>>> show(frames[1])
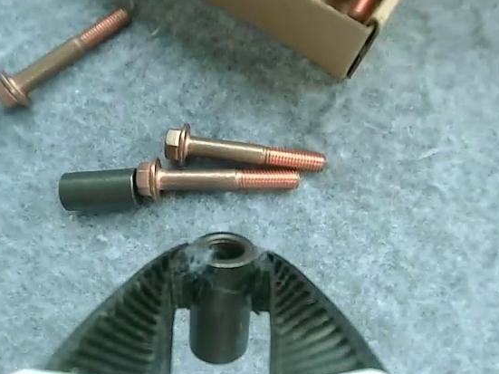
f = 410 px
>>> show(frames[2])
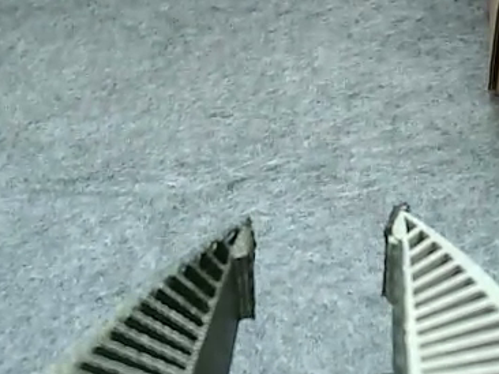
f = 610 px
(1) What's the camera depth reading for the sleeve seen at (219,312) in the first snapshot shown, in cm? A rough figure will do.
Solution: About 11 cm
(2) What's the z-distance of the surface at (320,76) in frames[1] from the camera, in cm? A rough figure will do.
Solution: About 20 cm
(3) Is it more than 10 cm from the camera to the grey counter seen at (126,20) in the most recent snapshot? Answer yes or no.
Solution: Yes
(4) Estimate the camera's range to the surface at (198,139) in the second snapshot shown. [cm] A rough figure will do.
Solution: About 25 cm
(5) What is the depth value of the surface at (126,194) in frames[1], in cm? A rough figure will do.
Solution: About 18 cm
